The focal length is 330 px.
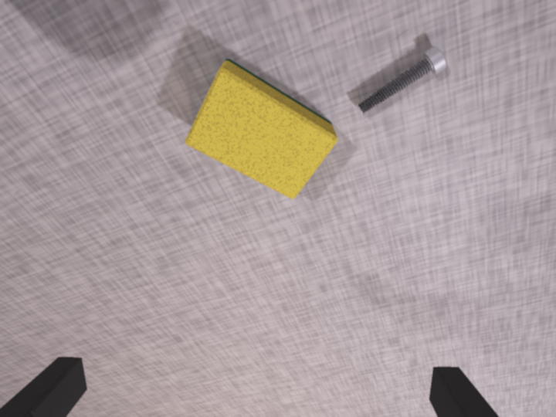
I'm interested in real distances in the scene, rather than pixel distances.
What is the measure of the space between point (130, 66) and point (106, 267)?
0.19m

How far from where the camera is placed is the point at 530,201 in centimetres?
28.1

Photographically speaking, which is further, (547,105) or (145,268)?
(145,268)

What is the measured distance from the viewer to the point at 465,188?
0.27 meters

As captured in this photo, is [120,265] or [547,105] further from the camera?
[120,265]

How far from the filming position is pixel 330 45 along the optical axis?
21.4 cm

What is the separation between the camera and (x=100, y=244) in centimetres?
30.7

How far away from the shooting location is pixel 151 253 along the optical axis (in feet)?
1.03

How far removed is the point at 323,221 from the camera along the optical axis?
0.29 meters

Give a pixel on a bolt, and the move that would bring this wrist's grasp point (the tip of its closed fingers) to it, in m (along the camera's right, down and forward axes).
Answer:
(406, 78), offset (0.089, -0.129, 0.123)

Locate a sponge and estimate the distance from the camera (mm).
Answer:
(260, 130), 213 mm

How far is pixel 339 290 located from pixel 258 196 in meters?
0.14

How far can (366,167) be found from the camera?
26.2 cm

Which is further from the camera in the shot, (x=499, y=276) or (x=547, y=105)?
(x=499, y=276)

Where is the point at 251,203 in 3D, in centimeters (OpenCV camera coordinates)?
(-2.2, -0.4, 28.1)

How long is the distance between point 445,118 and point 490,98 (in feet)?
0.10

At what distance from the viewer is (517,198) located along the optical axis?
27.8 cm

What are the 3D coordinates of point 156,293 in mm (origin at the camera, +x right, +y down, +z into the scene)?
(-125, 87, 343)

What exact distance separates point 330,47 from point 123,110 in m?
0.15
